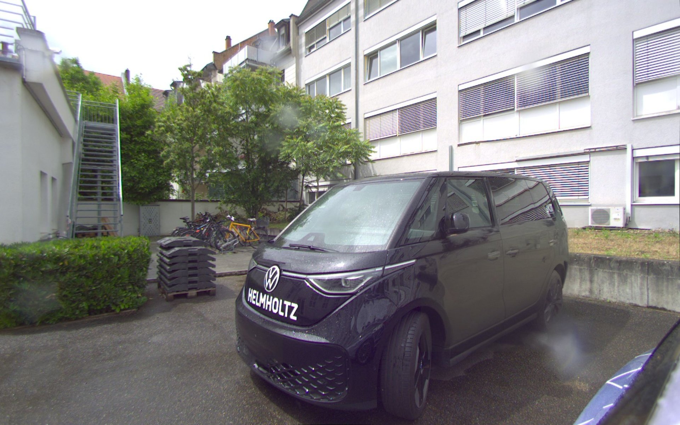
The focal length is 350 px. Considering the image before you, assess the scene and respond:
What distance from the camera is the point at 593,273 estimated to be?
563 cm

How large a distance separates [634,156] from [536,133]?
263 cm

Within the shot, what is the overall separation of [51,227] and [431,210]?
9.42m

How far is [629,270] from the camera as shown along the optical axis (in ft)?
17.2

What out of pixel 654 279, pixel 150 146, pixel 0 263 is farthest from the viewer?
pixel 150 146

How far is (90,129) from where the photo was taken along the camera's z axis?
14.1m

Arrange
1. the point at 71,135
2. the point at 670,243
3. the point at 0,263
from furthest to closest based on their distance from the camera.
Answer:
the point at 71,135
the point at 670,243
the point at 0,263

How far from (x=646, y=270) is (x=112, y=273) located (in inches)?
307

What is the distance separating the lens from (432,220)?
17.4 ft

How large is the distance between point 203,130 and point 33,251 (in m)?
9.84

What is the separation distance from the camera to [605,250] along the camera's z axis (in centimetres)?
595

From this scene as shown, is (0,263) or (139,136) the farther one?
(139,136)

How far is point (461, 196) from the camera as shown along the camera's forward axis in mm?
4013

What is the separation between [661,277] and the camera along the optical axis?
5.03m

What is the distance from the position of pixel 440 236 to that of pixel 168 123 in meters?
12.7

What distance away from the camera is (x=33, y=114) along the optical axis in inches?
272

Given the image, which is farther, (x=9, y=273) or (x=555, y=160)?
(x=555, y=160)

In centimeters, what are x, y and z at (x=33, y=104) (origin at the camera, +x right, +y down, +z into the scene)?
(-597, -198, 695)

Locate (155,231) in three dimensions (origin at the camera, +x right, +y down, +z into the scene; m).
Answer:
(-8.53, 1.04, 16.68)

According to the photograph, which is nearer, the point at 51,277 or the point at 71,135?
the point at 51,277

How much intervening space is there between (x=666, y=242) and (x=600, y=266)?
2.75 meters

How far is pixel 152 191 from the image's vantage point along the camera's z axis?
17.2 m

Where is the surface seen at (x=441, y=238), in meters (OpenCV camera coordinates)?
(0.90, 0.25, 2.99)
